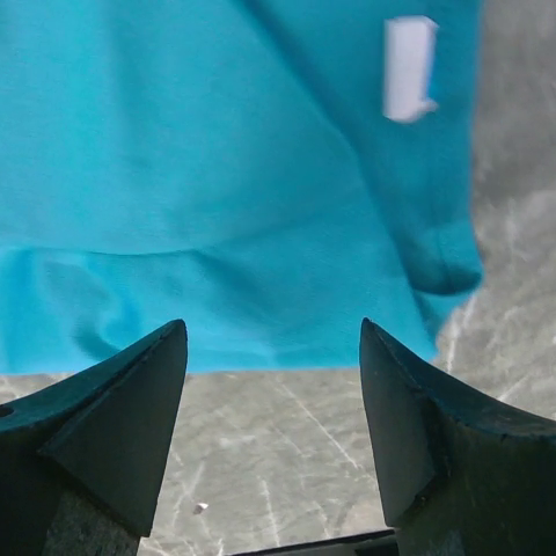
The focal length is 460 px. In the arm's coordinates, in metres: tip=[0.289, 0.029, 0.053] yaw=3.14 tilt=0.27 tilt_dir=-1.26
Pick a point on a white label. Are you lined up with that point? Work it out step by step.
White label: pixel (410, 35)
Spot straight below the gripper: (282, 268)
Offset right in the picture ≈ 0.038 m
Offset up in the picture ≈ 0.082 m
Picture right, in the arm's axes = (cos(yaw), sin(yaw)) = (cos(3.14), sin(3.14)) = (-1.000, 0.002)
Picture up, in the arm's axes = (-sin(yaw), cos(yaw)) = (-0.002, -1.000)
Move = offset right × picture right + offset up × picture up = 0.038 × (-1.000, 0.002) + 0.082 × (-0.002, -1.000) = (-0.038, -0.082) m
Target = tip + move = (0.289, 0.029) + (-0.038, -0.082) = (0.251, -0.053) m
Length of the move = √((-0.038)² + (-0.082)²) = 0.090 m
Lined up (within 0.02 m)? 0.090 ≥ 0.02, so no
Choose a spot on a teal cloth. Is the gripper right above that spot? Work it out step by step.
Teal cloth: pixel (134, 165)
Spot straight below the gripper: (282, 268)
Offset right in the picture ≈ -0.051 m
Offset up in the picture ≈ 0.042 m
Picture right, in the arm's axes = (cos(yaw), sin(yaw)) = (cos(3.14), sin(3.14)) = (-1.000, 0.002)
Picture up, in the arm's axes = (-sin(yaw), cos(yaw)) = (-0.002, -1.000)
Move = offset right × picture right + offset up × picture up = -0.051 × (-1.000, 0.002) + 0.042 × (-0.002, -1.000) = (0.051, -0.042) m
Target = tip + move = (0.289, 0.029) + (0.051, -0.042) = (0.340, -0.013) m
Length of the move = √(0.051² + (-0.042)²) = 0.066 m
Lined up (within 0.02 m)? 0.066 ≥ 0.02, so no
